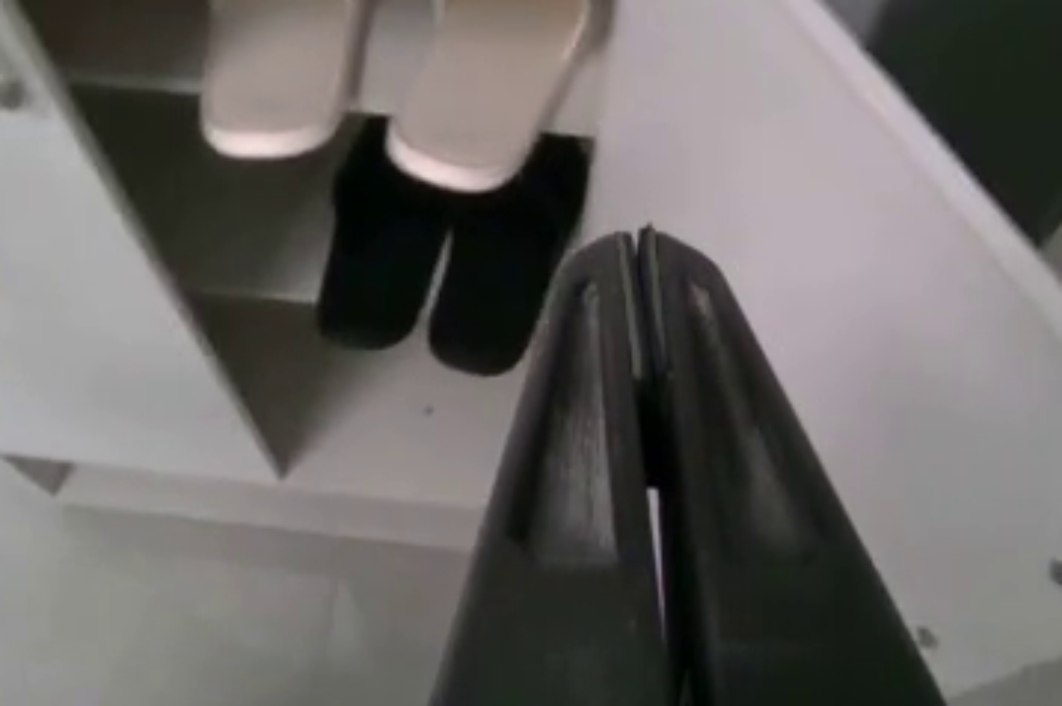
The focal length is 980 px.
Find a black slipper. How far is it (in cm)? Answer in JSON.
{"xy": [390, 212], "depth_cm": 78.3}
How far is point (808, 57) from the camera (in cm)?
29.4
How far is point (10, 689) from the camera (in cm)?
101.5
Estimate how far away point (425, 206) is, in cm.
79.1
